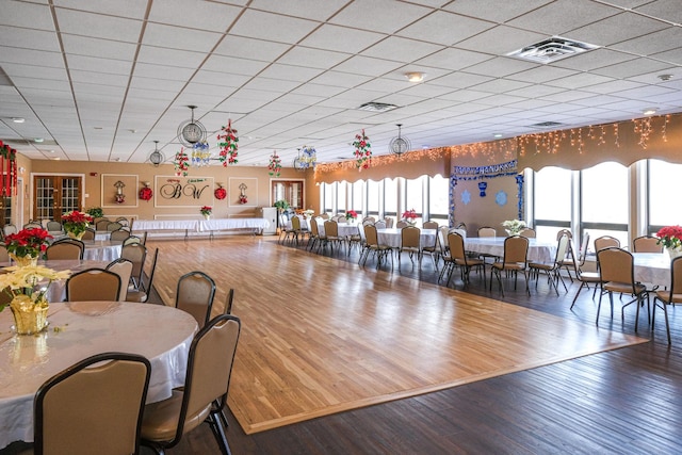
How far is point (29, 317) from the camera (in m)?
2.660
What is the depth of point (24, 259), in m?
4.135
